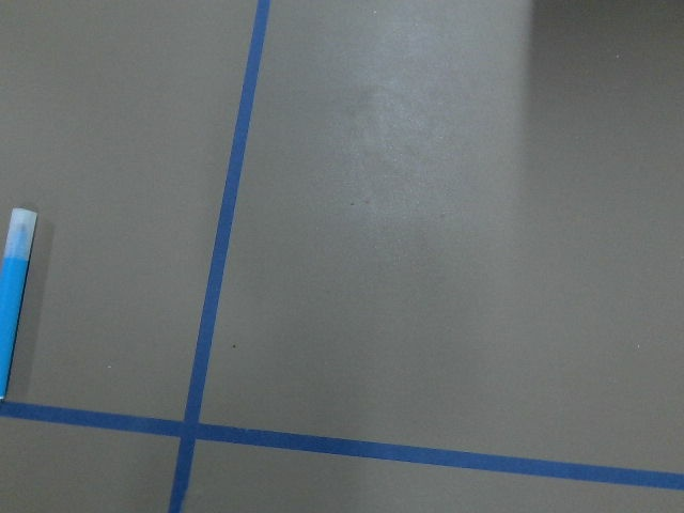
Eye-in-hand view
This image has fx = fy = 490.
What's the camera depth reading for the blue pen located at [14, 299]? Report lengths in cm. Format: JSON
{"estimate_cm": 33.6}
